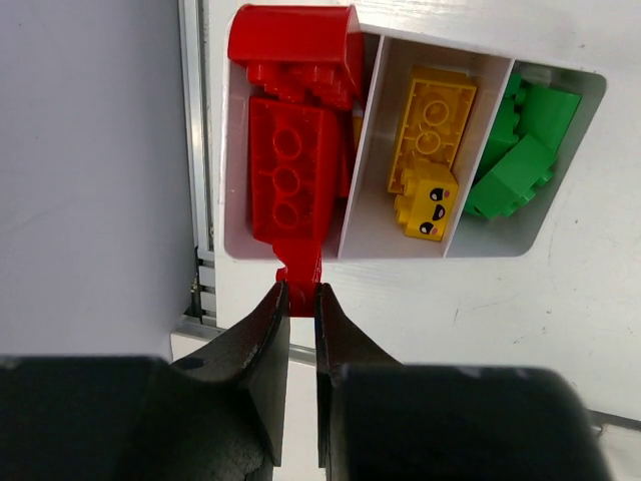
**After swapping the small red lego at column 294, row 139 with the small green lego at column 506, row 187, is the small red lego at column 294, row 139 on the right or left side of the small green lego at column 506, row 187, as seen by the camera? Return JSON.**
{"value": "right"}

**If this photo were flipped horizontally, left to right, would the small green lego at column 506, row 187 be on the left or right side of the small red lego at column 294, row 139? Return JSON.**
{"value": "left"}

